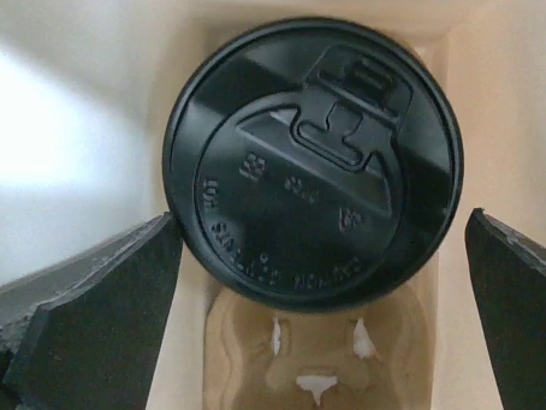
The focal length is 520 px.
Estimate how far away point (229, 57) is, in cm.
14.3
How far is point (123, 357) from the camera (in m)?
0.109
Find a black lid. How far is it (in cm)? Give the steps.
Position in the image: (314, 141)
Edges: (164, 164), (461, 164)
Span in the image = 461 - 164 = 297 px
Physical span ≈ 8.3 cm
Distance from the camera = focal length · physical span / span in the image = 520 · 8.3 / 297 = 14.5 cm
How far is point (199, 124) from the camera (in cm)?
14.5
